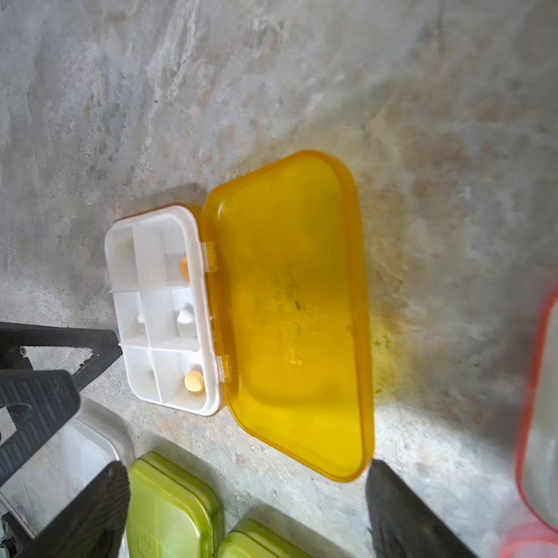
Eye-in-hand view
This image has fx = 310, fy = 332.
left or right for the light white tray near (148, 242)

left

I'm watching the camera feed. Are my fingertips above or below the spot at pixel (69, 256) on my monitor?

below

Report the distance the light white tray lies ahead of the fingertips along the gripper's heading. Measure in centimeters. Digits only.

10.1

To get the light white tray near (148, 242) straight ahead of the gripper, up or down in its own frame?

up

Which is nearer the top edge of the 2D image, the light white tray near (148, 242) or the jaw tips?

the light white tray near (148, 242)

